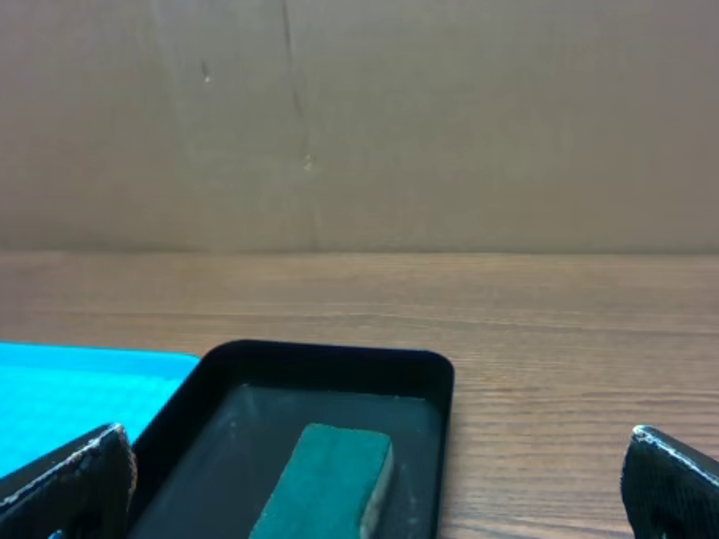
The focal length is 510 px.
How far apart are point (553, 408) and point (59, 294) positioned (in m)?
0.55

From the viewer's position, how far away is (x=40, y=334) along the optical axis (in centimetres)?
52.3

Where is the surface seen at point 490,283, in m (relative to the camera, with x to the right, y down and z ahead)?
(0.141, 0.015, 0.547)

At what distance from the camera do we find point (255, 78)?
0.57 meters

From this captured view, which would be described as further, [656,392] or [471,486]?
[656,392]

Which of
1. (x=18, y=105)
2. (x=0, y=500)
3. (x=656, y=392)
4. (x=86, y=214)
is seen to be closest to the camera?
(x=0, y=500)

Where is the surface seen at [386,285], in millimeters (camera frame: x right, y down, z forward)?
(30, 17, 562)

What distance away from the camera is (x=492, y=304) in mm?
508

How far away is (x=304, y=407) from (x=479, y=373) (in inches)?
5.57

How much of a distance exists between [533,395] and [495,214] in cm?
27.1

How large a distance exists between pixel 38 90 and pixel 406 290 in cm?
51.0

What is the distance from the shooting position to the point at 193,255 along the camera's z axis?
684 mm

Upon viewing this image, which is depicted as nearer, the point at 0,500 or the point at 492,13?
the point at 0,500

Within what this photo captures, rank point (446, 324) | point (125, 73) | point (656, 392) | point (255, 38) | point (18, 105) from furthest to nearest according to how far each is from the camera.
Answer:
1. point (18, 105)
2. point (125, 73)
3. point (255, 38)
4. point (446, 324)
5. point (656, 392)

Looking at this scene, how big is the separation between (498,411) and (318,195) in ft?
1.17

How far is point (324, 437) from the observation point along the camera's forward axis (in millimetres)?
318

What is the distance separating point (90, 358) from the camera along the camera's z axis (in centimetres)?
45.8

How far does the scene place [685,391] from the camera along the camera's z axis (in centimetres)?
37.2

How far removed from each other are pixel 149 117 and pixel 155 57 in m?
0.07

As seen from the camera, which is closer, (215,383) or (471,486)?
(471,486)

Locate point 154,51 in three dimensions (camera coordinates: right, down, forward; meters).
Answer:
(-0.230, -0.245, 0.576)

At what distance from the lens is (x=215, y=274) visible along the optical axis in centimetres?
62.2

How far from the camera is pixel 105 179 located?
67.6cm
